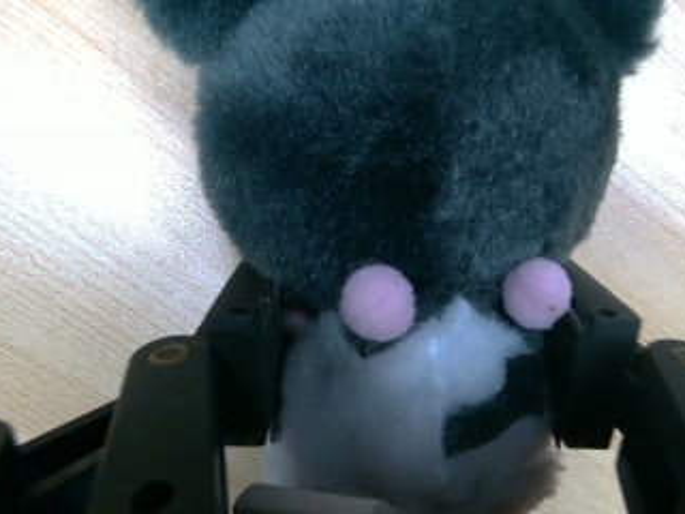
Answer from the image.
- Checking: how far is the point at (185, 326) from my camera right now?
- 0.116 m
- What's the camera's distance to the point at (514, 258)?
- 0.069 m
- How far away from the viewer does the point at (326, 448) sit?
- 0.078 m
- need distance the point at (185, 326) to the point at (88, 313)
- 0.024 m
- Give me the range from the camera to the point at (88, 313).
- 0.116 m
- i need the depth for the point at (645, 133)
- 0.105 m
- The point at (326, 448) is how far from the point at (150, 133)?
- 0.079 m
